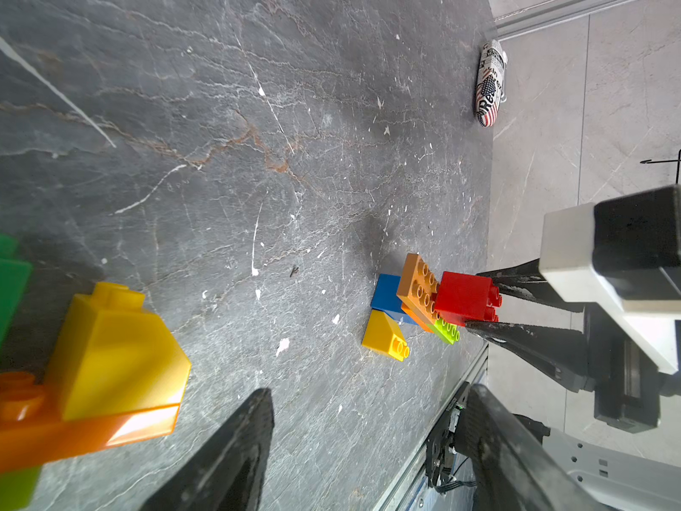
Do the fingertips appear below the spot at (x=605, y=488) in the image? No
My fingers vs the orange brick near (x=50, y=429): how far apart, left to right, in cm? Left by 8.4cm
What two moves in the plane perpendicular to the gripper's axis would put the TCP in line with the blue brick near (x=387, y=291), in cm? Right by 1.7cm, down by 6.7cm
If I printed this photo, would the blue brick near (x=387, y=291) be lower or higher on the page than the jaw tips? Higher
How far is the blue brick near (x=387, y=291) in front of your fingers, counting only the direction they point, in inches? 6.0in
